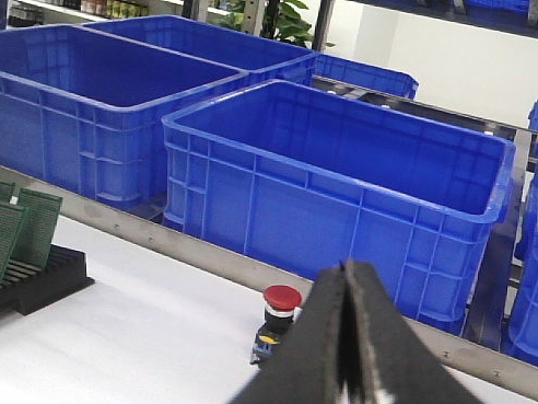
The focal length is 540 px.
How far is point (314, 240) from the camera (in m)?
0.650
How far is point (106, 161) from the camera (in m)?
0.730
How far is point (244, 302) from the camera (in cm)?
64.8
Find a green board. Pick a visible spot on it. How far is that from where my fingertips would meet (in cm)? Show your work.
Where the fingertips would meet: at (349, 307), depth ≈ 11.7 cm
Green board: at (44, 207), depth ≈ 56.6 cm
Ahead = object depth - fingertip depth = 56.6 - 11.7 = 44.9 cm
Right of the fingertips ≈ -30.6 cm
Down from the fingertips ≈ 1.8 cm
Distance = √(ahead² + right² + down²) = √(44.9² + (-30.6)² + 1.8²) = 54.4 cm
